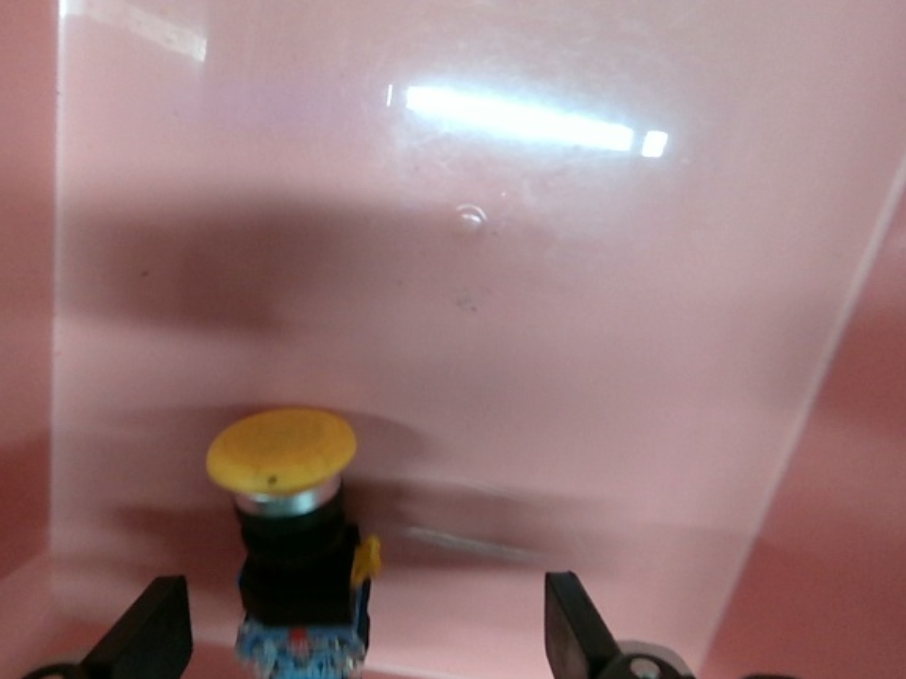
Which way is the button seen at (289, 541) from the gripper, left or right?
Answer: Left for the button seen at (289, 541).
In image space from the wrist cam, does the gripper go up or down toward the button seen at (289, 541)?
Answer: I'd say up.
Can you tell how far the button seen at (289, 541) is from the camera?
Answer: About 6.4 inches from the camera.
